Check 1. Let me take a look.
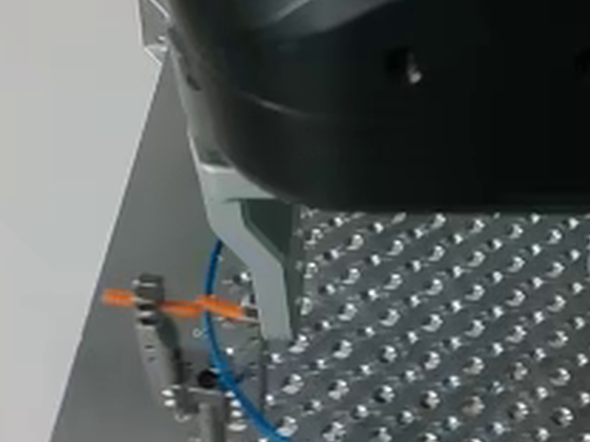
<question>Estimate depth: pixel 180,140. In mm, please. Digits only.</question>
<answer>454</answer>
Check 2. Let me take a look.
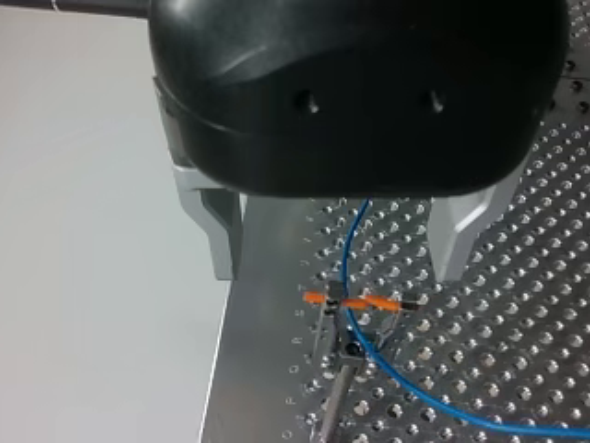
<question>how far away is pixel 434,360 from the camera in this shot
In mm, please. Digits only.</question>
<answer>356</answer>
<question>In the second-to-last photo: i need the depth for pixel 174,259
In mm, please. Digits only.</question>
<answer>410</answer>
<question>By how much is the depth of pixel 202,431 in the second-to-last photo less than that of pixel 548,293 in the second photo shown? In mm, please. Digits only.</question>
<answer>125</answer>
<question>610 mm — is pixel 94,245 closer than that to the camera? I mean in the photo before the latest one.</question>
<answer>yes</answer>
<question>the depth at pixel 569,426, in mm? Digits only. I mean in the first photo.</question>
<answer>365</answer>
